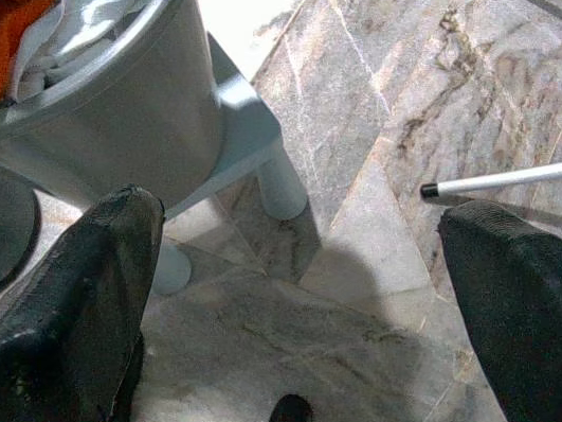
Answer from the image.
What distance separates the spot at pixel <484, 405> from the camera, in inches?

Roughly 28.9 in from the viewpoint.

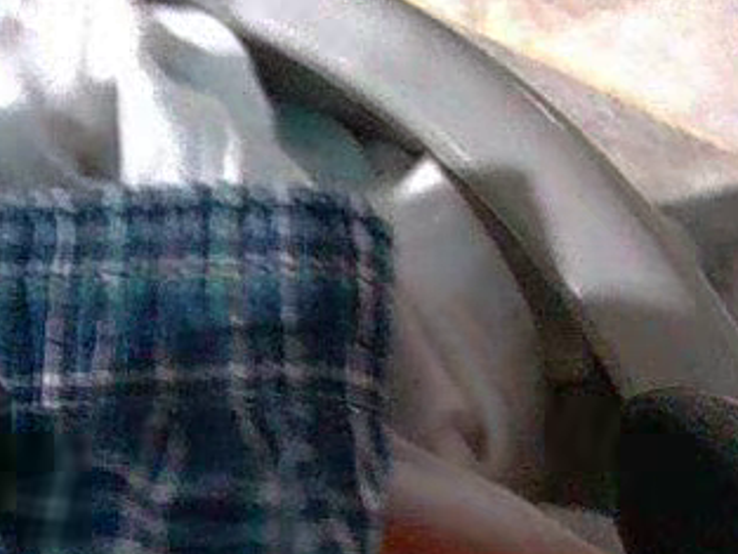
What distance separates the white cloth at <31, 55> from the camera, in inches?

Roughly 6.5 in from the viewpoint.

